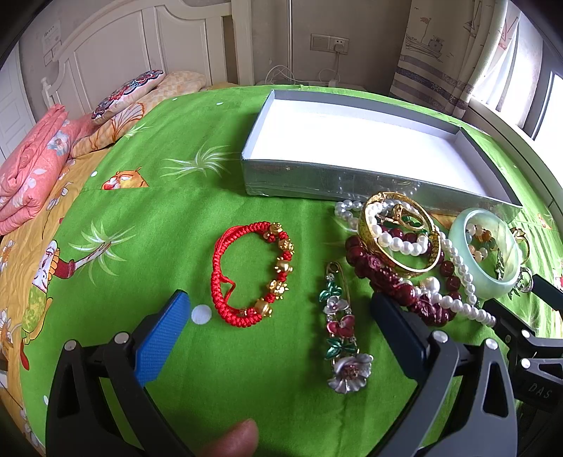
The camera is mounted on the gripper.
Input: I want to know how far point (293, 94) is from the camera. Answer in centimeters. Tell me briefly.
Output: Maybe 24.1 centimetres.
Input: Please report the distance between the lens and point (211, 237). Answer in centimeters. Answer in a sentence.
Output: The depth is 14.1 centimetres.
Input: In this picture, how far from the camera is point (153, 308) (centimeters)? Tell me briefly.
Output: Looks like 11.1 centimetres.
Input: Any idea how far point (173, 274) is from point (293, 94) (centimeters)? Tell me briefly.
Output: Roughly 25.1 centimetres.
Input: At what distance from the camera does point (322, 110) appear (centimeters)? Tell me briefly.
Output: 25.1 centimetres.
